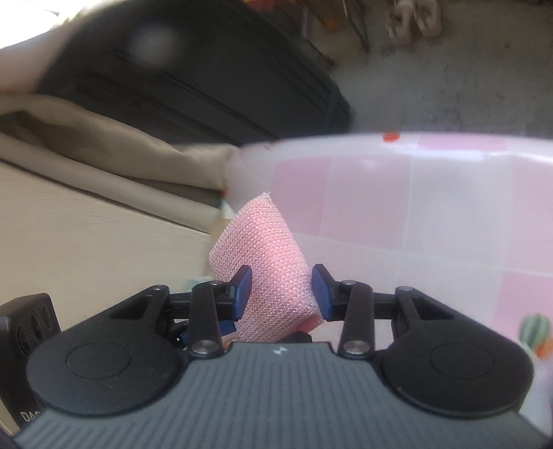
Pixel (302, 228) from the pink table at pixel (449, 214), distance, in cm? Answer in a sentence.
I get 18 centimetres.
Give me the range from the camera to pixel (445, 104). (Unit: cm) Answer in a sentence.
I'd say 60 centimetres.
Is the pink table at pixel (449, 214) less than 9.2 centimetres from the camera?
No.
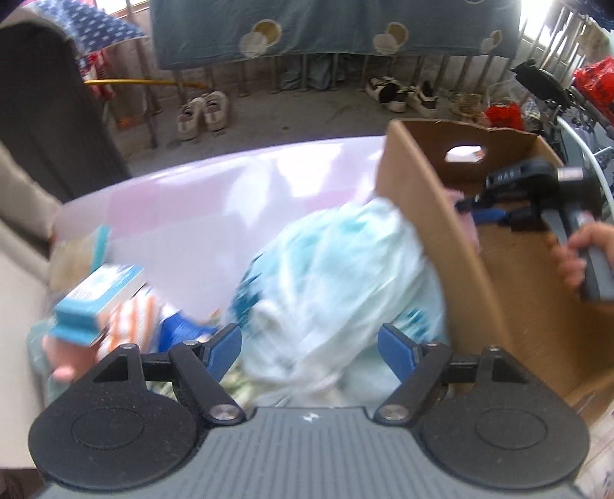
The pink tub at pixel (184, 180) from the box wall at pixel (441, 261), distance, in cm? Answer in a sentence.
I get 37 centimetres.
Give me the range from the camera to the orange striped packet at pixel (134, 319). (Unit: cm) Answer in a sentence.
I'd say 23 centimetres.
Is the box wall at pixel (441, 261) less than 10 centimetres from the camera?
No.
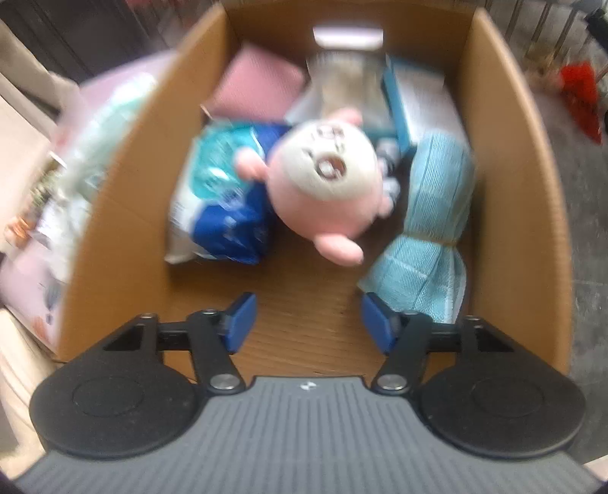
The blue-and-white soft pack at pixel (225, 213) from pixel (440, 310), distance, in cm? Answer in a sentence.
I get 19 centimetres.
Give me the range from the camera to the open cardboard box at pixel (521, 190). (Unit: cm) Answer in a sentence.
I'd say 16 centimetres.
Is the blue-and-white soft pack at pixel (225, 213) less than 50 centimetres from the camera?
Yes.
